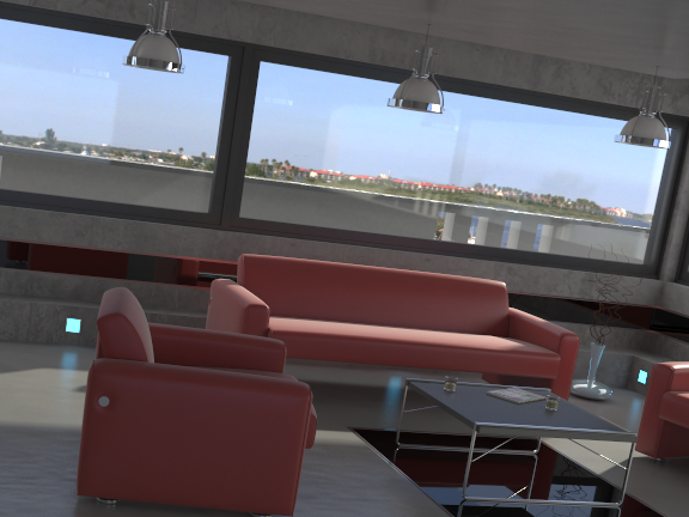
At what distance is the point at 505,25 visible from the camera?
6.81 m

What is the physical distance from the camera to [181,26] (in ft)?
27.0

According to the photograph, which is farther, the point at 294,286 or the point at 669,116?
the point at 669,116

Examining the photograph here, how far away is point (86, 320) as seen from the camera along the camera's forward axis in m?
7.99

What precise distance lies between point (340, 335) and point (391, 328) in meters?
0.74

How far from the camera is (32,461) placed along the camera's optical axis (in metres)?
5.22

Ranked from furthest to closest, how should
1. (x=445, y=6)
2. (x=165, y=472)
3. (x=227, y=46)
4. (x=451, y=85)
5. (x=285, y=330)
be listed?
(x=451, y=85), (x=227, y=46), (x=285, y=330), (x=445, y=6), (x=165, y=472)

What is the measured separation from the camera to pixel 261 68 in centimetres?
865

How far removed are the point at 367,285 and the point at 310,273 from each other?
470mm

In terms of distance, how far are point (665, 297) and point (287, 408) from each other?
6.13 m

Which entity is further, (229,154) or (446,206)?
(446,206)

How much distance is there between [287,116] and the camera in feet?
28.8

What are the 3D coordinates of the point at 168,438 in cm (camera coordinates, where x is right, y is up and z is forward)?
(-80, -82, 476)

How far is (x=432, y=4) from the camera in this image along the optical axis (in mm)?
6288

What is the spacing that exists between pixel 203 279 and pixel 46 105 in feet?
6.01

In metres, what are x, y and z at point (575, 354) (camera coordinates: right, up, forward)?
(1.71, -0.72, 7.99)

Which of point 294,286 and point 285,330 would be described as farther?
point 294,286

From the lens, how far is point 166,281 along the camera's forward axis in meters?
8.49

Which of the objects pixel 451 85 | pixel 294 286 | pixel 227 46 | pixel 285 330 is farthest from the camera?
pixel 451 85

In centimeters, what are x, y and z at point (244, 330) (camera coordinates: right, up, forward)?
(-67, -48, 707)

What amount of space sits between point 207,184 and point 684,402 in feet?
13.1

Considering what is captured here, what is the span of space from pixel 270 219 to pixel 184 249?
0.81 metres

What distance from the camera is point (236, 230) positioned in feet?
28.5
